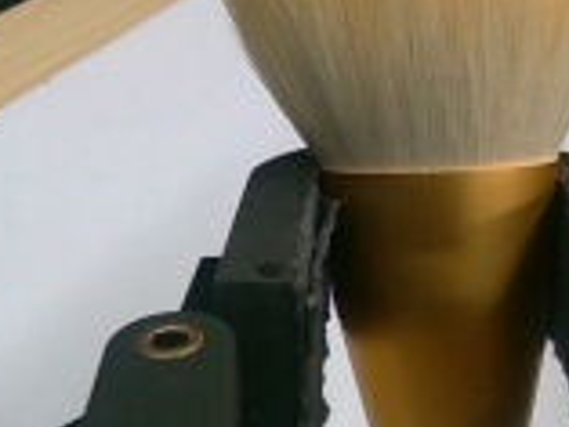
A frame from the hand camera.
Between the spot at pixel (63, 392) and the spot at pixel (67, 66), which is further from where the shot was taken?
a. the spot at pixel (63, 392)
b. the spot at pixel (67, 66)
b
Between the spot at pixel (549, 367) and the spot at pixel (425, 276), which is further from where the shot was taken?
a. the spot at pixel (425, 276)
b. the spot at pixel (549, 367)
b
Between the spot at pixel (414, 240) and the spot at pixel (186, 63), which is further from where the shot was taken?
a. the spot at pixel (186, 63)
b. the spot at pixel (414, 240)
a
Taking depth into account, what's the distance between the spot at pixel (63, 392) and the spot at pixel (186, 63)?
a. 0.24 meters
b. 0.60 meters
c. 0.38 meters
a
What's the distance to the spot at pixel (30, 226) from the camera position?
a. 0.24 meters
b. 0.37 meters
b
